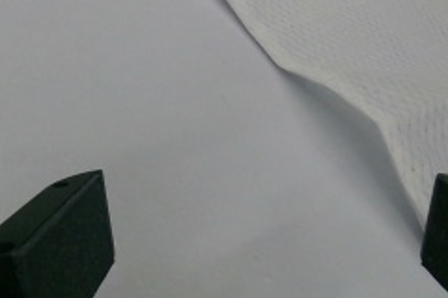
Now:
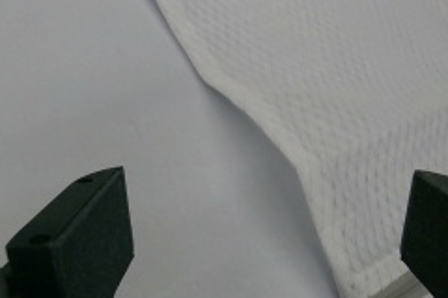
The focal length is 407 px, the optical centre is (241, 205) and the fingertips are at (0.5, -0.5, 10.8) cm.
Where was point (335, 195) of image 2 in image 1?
[412, 148]
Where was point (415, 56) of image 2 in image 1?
out of view
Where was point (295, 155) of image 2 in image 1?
[374, 114]
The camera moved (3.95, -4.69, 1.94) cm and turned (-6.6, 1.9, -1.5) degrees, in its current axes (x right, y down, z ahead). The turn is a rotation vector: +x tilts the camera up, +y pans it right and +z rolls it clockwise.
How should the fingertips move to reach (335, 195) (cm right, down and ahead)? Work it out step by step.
In image 1: (412, 148)
Lens distortion: small
Corrected for the turn = (412, 148) rotated by (6.6, -1.9, 1.5) degrees = (402, 105)
Shift in y = 105 − 195 = -90 px
Pixels from centre = 105 − 205 = -100 px
Depth = (focal length × move down − pixels from centre × move ahead) ÷ shift = (407 × (-4.69) − (-100) × 1.94) ÷ (-90) = (-1908.83 − (-194)) ÷ (-90) = -1714.83 ÷ (-90) = 19.1 cm
Right of the camera = (x − centre x) × depth ÷ focal length = (335 − 241) × 19.1 ÷ 407 = 4.4 cm
Down from the camera = (y − centre y) × depth ÷ focal length = (195 − 205) × 19.1 ÷ 407 = -0.5 cm
From the fingertips = (right, down, depth) − fingertips = (4.4, -0.5, 19.1) − (0.5, -0.5, 10.8) = (3.9, 0.0, 8.3) cm
Between the fingers? no
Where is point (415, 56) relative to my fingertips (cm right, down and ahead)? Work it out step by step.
In image 1: out of view, so can't triangulate
Depth ≈ 25.8 cm
Right of the camera = (x − centre x) × depth ÷ focal length = (415 − 241) × 25.8 ÷ 407 = 11.0 cm
Down from the camera = (y − centre y) × depth ÷ focal length = (56 − 205) × 25.8 ÷ 407 = -9.4 cm
From the fingertips = (right, down, depth) − fingertips = (11.0, -9.4, 25.8) − (0.5, -0.5, 10.8) = (10.5, -8.9, 15.0) cm
Between the fingers? no
